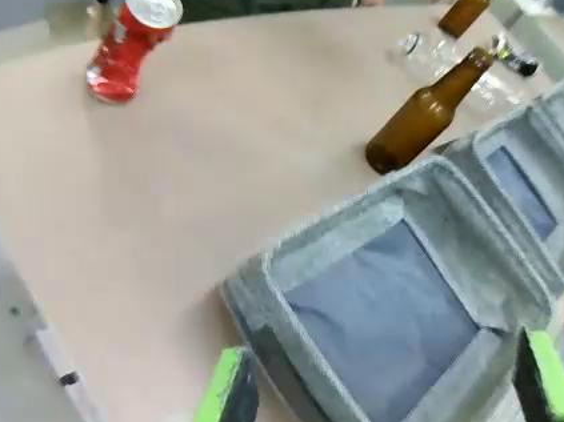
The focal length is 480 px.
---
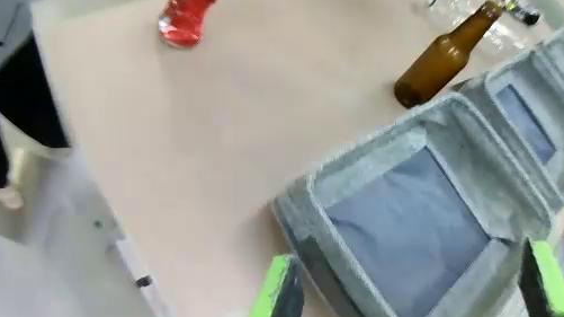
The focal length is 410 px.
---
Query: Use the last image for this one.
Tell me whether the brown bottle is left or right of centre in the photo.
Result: right
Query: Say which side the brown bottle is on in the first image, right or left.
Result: right
